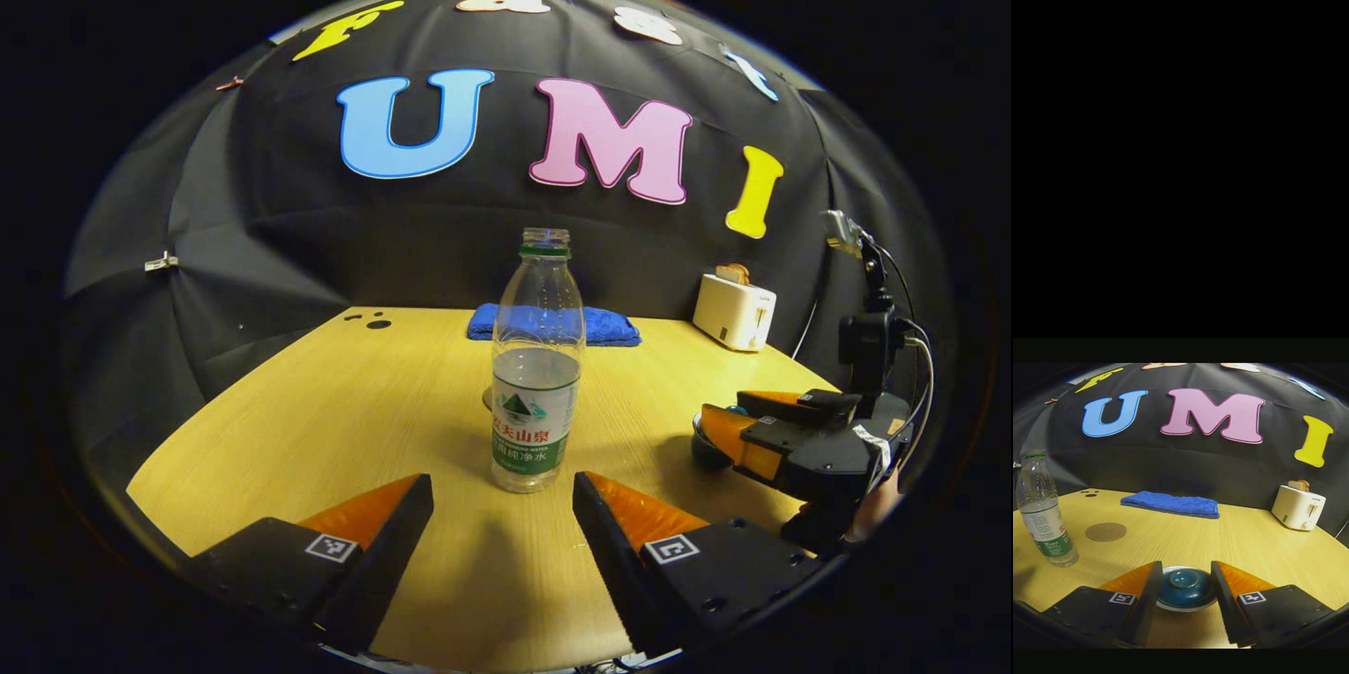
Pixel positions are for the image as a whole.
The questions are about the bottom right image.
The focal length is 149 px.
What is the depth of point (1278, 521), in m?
0.532
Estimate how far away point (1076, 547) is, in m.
0.243
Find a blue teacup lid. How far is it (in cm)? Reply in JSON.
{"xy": [1185, 585], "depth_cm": 12.2}
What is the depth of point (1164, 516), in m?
0.481
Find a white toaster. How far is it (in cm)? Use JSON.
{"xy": [1298, 507], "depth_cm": 42.8}
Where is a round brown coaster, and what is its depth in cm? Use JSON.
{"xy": [1106, 530], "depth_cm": 33.3}
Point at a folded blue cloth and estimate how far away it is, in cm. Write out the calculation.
Location: (1171, 504)
Edge pixels: (1123, 497), (1218, 509)
Apparent size = √((1218 − 1123)² + (509 − 497)²) = 96 px
True size ≈ 36.7 cm
Distance = focal length × true size / apparent size = 149 × 36.7 / 96 = 57.0 cm
